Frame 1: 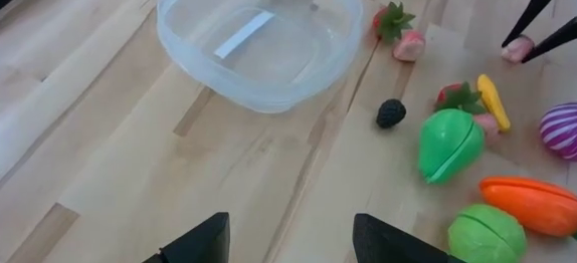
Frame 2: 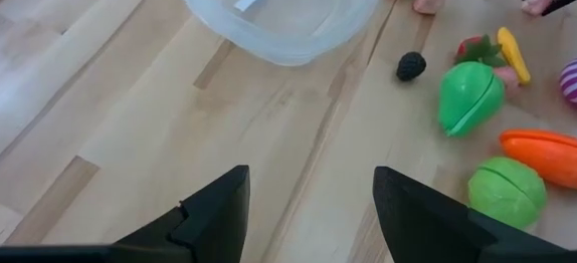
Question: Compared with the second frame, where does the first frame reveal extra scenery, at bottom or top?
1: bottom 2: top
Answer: 2

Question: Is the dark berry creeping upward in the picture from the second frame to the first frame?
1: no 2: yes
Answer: 1

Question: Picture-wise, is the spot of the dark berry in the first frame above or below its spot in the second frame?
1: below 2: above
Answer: 1

